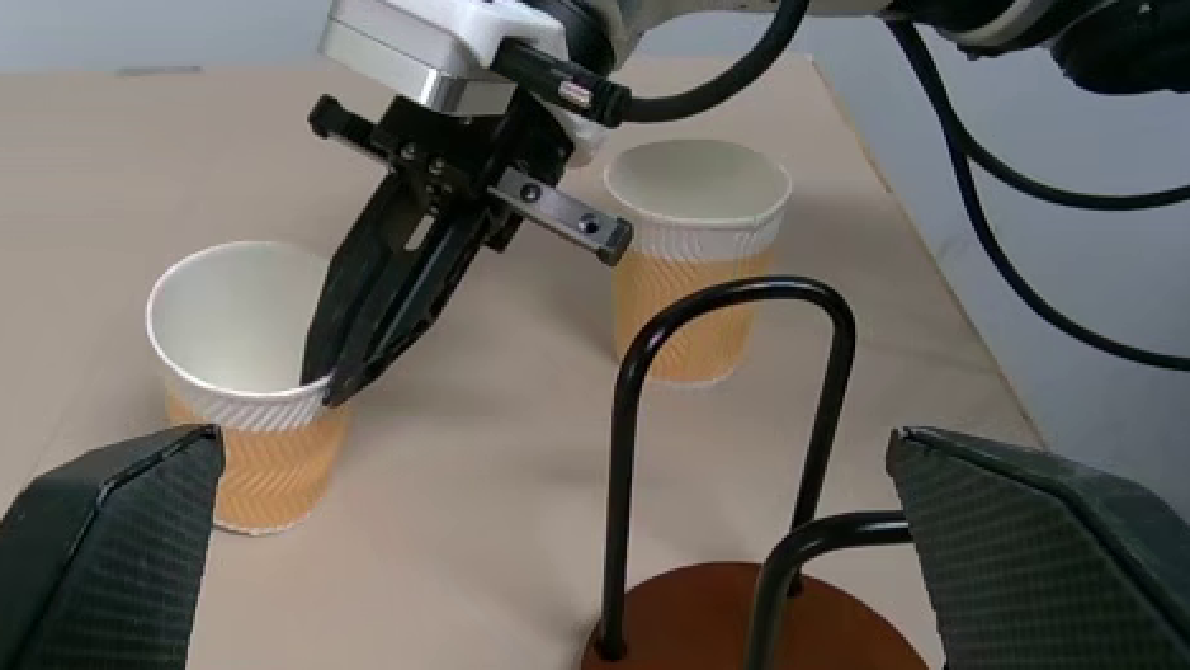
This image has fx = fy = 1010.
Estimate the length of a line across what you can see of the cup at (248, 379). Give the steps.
Real span ~ 10.6 cm
Endpoints: (226, 245), (274, 530)
Span in pixels = sqrt((274 - 226)**2 + (530 - 245)**2) = 289 px
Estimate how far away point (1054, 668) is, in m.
0.076
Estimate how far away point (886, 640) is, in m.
0.305
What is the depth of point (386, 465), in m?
0.385
